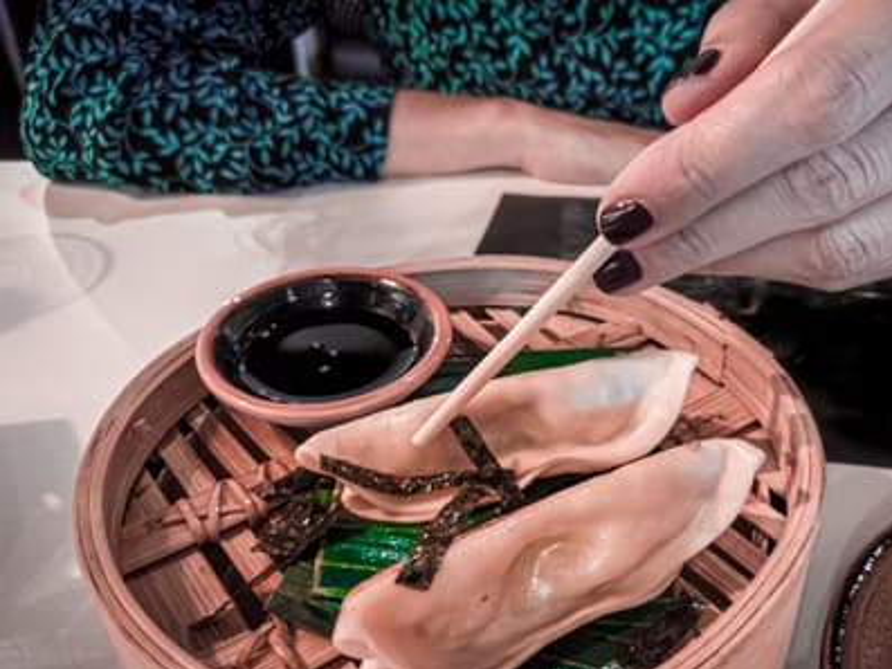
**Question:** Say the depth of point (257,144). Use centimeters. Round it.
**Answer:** Roughly 43 cm.

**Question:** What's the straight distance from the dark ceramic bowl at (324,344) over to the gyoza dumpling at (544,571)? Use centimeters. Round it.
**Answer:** Roughly 9 cm.

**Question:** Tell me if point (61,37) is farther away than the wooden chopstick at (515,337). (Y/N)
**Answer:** Y.

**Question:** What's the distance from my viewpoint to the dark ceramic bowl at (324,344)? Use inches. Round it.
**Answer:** Roughly 12 in.

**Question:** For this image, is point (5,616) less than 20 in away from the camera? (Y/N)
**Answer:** Y.

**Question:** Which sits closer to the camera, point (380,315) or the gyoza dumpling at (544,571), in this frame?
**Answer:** The gyoza dumpling at (544,571).

